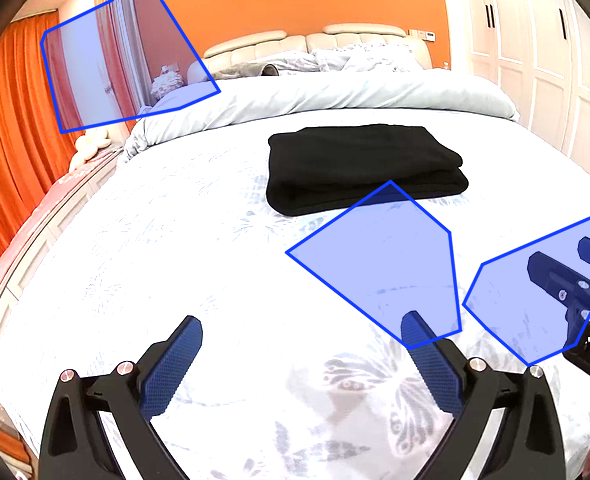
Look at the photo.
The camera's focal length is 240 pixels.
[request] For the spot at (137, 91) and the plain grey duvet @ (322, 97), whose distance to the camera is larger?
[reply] The spot at (137, 91)
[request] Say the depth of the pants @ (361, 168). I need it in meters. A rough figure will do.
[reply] 0.32 meters
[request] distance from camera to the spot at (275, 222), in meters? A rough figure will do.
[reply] 0.34 meters
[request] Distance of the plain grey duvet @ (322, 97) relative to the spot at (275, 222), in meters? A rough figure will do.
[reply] 0.69 meters
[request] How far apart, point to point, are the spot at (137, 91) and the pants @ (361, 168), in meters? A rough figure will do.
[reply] 2.13 meters
